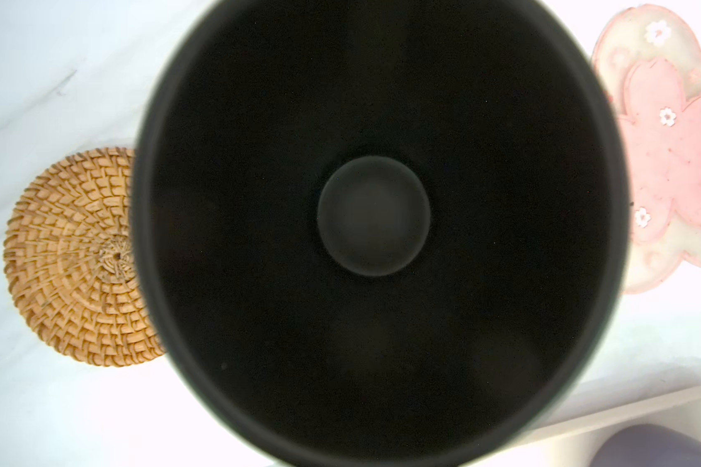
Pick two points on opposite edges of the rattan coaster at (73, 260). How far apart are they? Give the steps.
Actual size ≈ 10.0 cm
Edges: (61, 161), (92, 364)
Apparent size = √((92 − 61)² + (364 − 161)²) = 205 px
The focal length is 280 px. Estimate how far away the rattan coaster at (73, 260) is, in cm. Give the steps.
Distance from the camera = focal length × actual size / apparent size = 280 × 10.0 / 205 = 13.7 cm
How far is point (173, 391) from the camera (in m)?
0.154
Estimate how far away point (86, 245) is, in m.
0.146
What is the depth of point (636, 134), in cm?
16.2
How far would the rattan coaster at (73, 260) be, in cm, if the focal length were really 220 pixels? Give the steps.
Distance from the camera = focal length × actual size / apparent size = 220 × 10.0 / 205 = 10.7 cm
